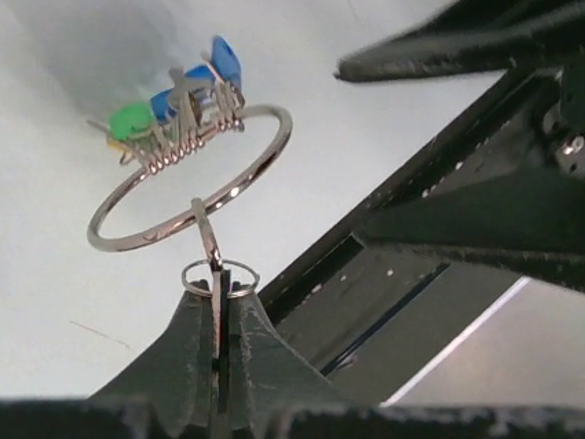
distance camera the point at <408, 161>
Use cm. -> about 42.6 centimeters
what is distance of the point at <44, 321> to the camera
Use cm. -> about 34.6 centimeters
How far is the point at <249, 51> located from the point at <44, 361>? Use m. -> about 0.228 meters
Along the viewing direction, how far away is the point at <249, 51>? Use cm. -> about 35.5 centimeters
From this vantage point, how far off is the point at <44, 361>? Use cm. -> about 35.3 centimeters
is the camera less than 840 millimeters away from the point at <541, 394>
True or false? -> true
